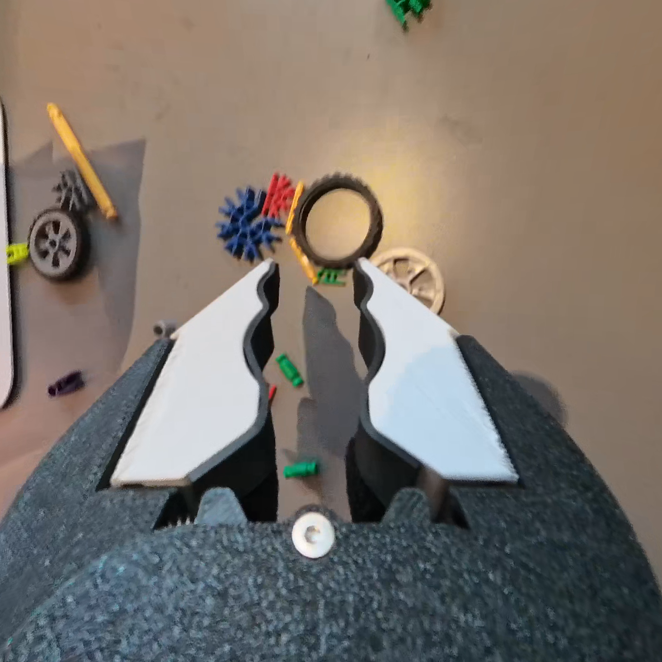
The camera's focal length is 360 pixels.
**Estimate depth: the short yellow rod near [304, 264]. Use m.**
About 0.181 m.

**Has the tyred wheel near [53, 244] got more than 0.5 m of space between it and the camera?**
no

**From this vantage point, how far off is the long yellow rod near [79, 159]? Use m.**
Somewhere near 0.208 m.

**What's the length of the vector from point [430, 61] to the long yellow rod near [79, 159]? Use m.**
That's roughly 0.205 m.

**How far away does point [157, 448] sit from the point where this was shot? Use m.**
Depth: 0.068 m.

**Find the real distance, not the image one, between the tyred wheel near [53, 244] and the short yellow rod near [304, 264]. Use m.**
About 0.168 m.

